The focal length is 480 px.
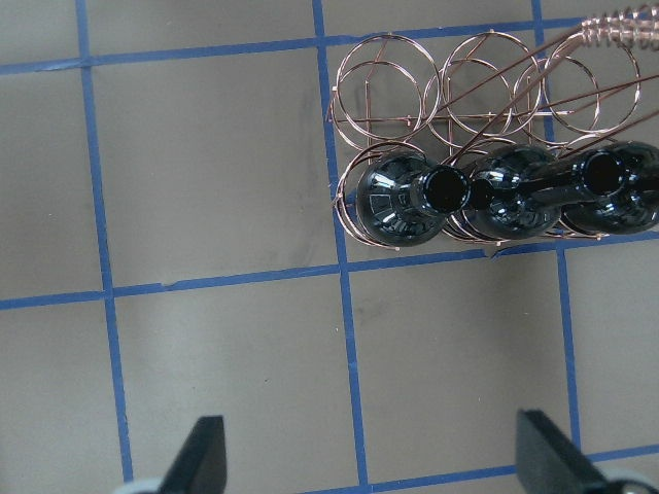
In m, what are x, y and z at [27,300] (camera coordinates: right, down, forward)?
(-0.316, 0.057, 0.486)

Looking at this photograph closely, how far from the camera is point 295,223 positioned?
0.500 meters

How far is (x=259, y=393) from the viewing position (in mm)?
502

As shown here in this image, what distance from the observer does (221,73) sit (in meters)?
0.492

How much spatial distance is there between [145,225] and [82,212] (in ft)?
0.212

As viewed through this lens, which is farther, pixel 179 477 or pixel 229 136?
pixel 229 136

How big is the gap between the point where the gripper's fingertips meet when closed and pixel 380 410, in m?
0.371

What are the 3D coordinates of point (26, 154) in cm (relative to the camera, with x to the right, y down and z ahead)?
(-31.5, -9.1, 48.3)

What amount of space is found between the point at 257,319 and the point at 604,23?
0.399 meters

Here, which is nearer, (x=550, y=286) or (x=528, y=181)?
(x=528, y=181)

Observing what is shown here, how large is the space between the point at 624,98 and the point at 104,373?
0.630 meters

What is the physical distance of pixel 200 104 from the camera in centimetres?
49.2

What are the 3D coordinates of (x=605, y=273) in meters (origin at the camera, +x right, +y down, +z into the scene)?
(0.296, 0.032, 0.521)

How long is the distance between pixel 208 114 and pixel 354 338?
0.917 feet

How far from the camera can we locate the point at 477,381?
0.515 meters

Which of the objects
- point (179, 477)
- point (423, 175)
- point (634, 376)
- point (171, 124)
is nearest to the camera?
point (179, 477)

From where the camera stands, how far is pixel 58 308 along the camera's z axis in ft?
1.601

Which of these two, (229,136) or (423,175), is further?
(229,136)

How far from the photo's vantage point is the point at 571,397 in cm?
52.1

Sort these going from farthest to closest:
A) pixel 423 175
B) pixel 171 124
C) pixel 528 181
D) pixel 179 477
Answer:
pixel 171 124
pixel 528 181
pixel 423 175
pixel 179 477

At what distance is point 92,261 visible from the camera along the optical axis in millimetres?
489

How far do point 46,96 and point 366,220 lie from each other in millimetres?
369

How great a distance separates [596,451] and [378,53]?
0.496 metres

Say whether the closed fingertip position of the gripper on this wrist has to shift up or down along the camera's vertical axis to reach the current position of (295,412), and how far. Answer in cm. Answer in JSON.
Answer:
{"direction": "down", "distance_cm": 11.8}

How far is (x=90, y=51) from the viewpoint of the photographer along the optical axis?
48.4cm

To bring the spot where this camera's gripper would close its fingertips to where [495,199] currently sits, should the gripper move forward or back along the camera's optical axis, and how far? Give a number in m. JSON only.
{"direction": "forward", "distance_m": 0.188}

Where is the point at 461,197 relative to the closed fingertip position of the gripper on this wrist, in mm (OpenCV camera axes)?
(56, -85, 93)
